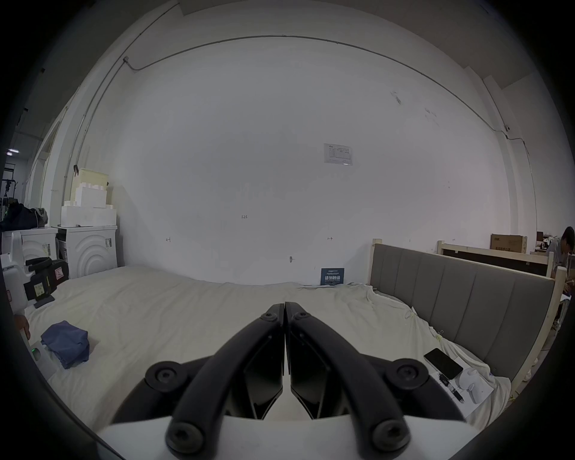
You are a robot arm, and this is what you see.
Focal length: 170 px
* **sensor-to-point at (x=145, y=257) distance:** 45 in.
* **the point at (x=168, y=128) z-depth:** 44 in.
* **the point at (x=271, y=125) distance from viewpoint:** 46 in.
